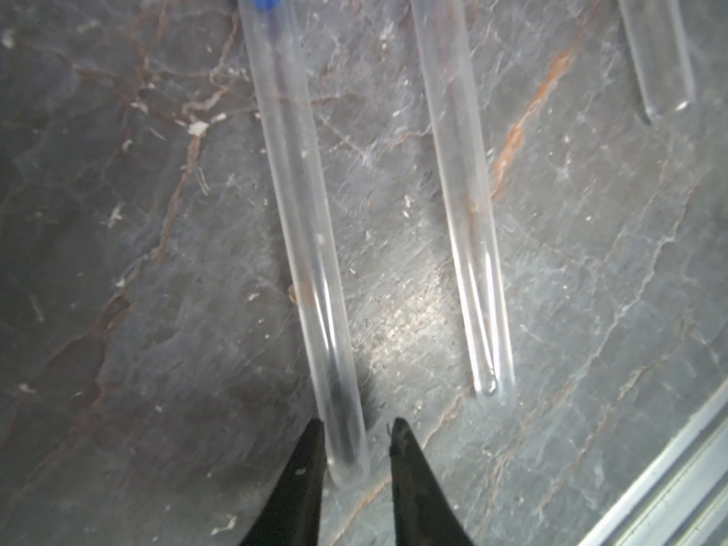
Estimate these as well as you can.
**Tell me which of the spot at pixel (504, 432) and the spot at pixel (145, 432) is more distant from the lens.**
spot at pixel (504, 432)

**The spot at pixel (138, 433) — depth, in inches? Number only.**
3.5

**Is the spot at pixel (664, 511) more remote from the camera than the spot at pixel (373, 282)? True or false?**
True.

**how far away is the spot at pixel (14, 487) from the camera in this shot
Measure in inches. Number only.**
3.3

**How far apart are the spot at pixel (14, 487) and the spot at pixel (168, 153) in real space, point to point, in inches? Number only.**
3.8

**What distance separates the spot at pixel (168, 153) from the camera, in inches? Number only.**
3.3

**Can you estimate how far the spot at pixel (138, 433) is from the spot at pixel (504, 432), in inches? Number only.**
5.0

**Estimate, in the real 3D scene, the distance from the spot at pixel (373, 282) to the spot at pixel (664, 511). Measure in inches. Number only.**
7.0

